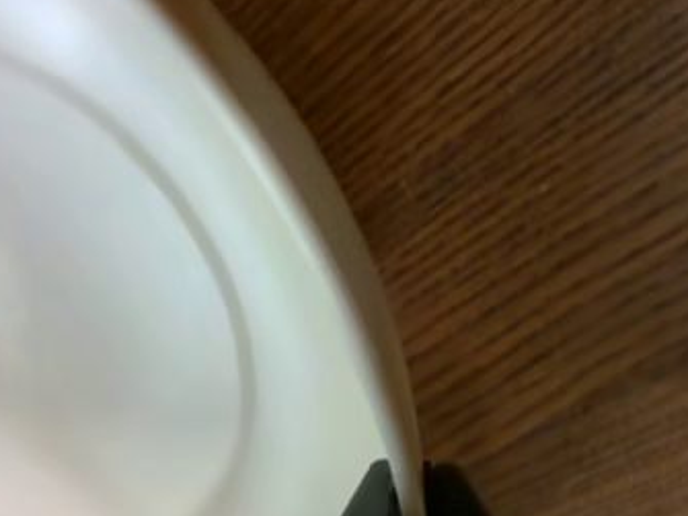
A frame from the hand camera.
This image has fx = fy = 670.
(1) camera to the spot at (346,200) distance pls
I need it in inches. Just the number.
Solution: 4.5
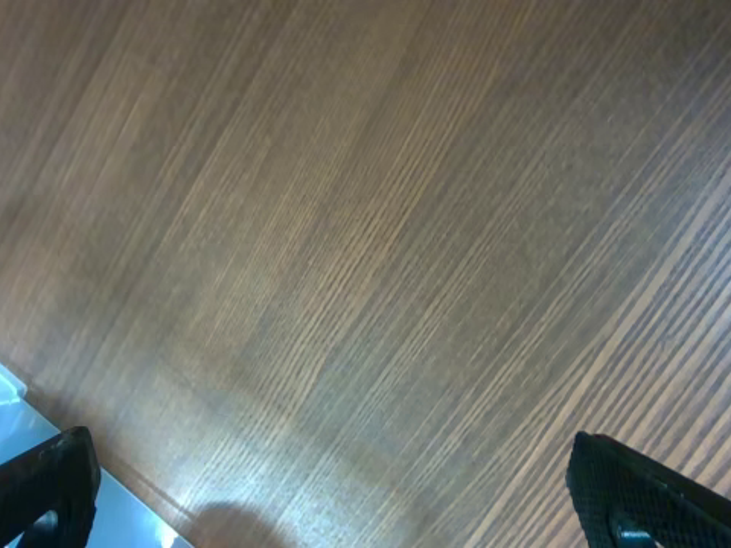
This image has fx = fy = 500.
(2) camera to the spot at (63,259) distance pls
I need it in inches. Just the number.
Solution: 13.8
